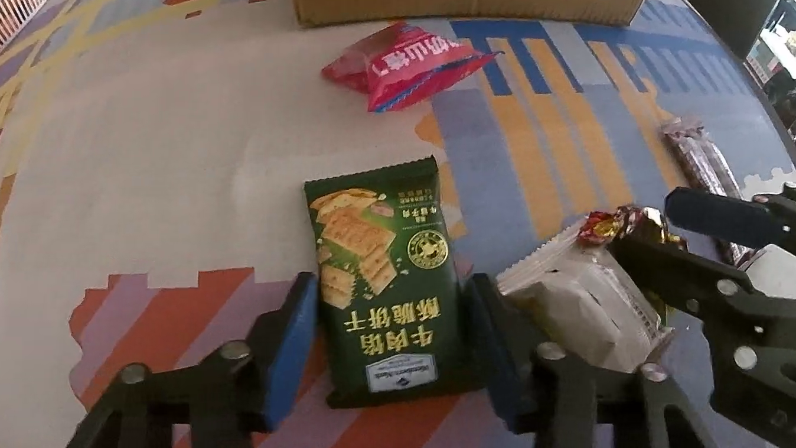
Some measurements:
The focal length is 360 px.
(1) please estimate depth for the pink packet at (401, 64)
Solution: Approximately 12.7 centimetres
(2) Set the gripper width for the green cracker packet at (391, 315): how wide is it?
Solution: Approximately 4.4 centimetres
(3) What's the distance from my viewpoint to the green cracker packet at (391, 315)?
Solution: Approximately 10.9 centimetres
